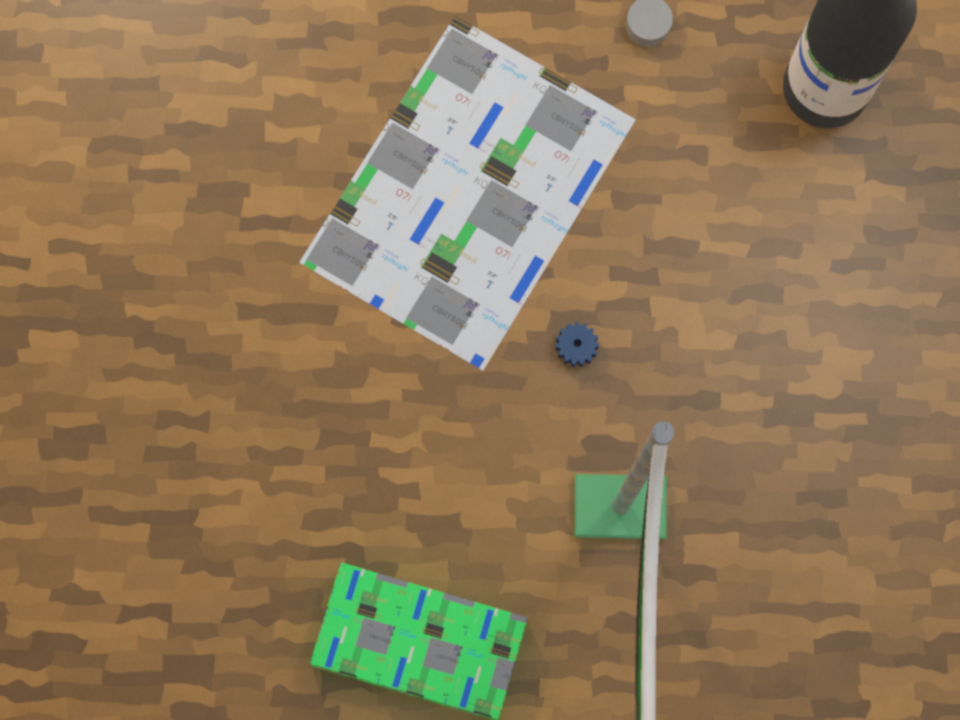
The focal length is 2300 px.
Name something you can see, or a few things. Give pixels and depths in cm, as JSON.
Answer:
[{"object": "cylinder", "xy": [649, 22], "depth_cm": 228.6}]

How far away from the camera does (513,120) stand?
90.07 inches

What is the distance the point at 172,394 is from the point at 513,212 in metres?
0.38

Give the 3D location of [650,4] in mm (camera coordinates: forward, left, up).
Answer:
(2289, -170, 354)

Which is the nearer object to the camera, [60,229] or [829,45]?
[829,45]

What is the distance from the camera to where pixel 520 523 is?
7.252ft

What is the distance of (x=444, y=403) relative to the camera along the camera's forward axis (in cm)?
223.2

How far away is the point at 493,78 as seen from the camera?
2.30m

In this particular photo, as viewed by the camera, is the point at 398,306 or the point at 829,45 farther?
the point at 398,306

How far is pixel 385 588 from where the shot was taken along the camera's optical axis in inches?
84.93

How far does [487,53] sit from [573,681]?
62.9 cm

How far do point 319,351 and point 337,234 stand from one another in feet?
0.39

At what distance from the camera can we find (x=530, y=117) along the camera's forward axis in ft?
7.51

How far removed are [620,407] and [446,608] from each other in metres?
0.26

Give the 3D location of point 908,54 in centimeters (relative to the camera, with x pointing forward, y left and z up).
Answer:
(230.7, -43.0, 30.7)

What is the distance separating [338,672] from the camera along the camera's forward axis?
7.040 ft

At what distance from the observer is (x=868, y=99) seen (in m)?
2.24
